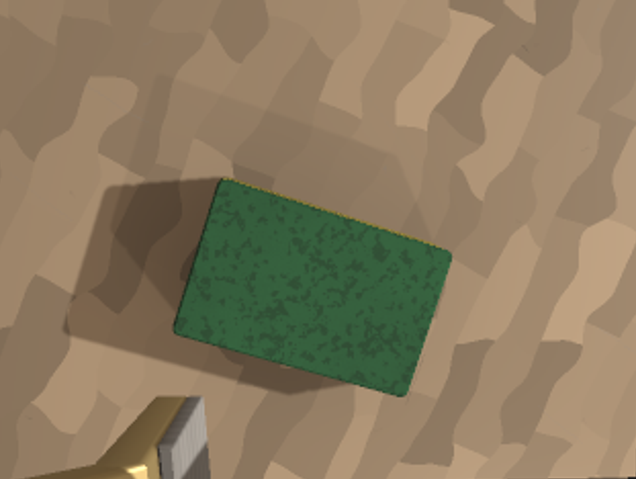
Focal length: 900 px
Q: How far does the sponge at (311,289) lie from the point of view of this shot?
A: Around 34 centimetres.
Q: How far does the spot at pixel (508,310) lie from the point of view of this shot?
A: Around 38 centimetres.
Q: How far does the spot at pixel (13,256) lie from the point of view of this shot?
A: Around 36 centimetres.
Q: How far does the spot at pixel (338,287) lie from the point of view of this shot?
A: Around 34 centimetres.
